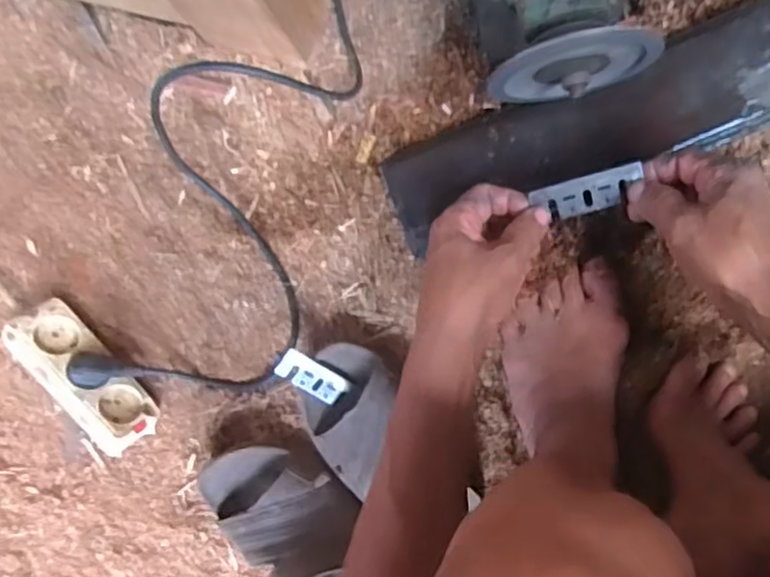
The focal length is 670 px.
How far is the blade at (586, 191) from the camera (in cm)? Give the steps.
Edges: (529, 203), (644, 171)
Physical span ≈ 8.7 cm
Apparent span = √((644 - 529)² + (203 - 171)²) = 119 px
Distance from the camera = focal length · physical span / apparent span = 670 · 8.7 / 119 = 49.0 cm
